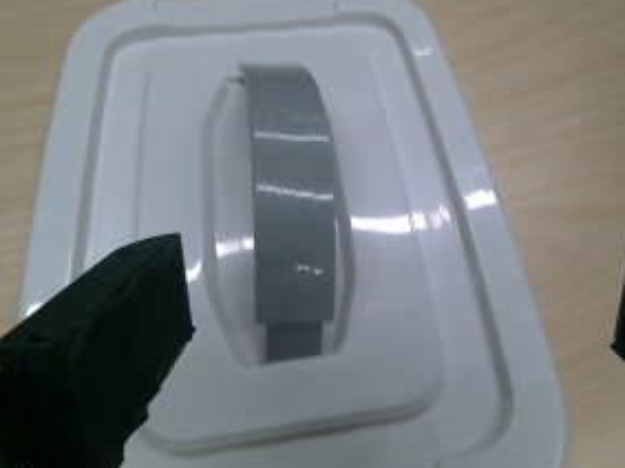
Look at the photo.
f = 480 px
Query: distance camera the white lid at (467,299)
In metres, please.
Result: I'd estimate 0.166 metres.
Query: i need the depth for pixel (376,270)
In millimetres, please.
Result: Looks like 172 millimetres.
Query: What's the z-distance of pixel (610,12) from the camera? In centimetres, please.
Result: Approximately 24.7 centimetres.
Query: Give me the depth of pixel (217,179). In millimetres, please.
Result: Close to 190 millimetres.
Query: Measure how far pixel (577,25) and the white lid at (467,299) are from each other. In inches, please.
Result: Straight line: 7.0 inches.
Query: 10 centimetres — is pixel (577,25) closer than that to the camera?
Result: no
